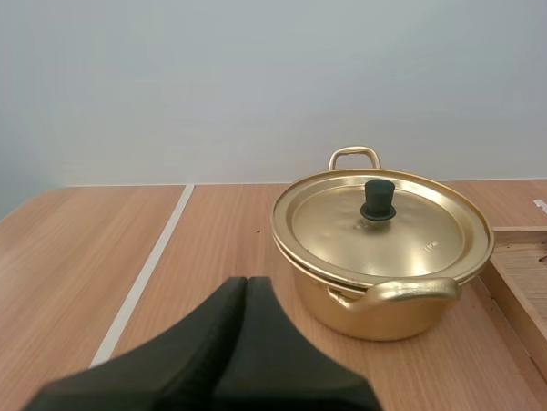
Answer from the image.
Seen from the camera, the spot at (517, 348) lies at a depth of 253 mm.
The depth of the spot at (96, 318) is 302 mm.
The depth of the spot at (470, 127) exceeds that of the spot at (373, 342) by 177 mm.
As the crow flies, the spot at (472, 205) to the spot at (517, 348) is 112 mm.
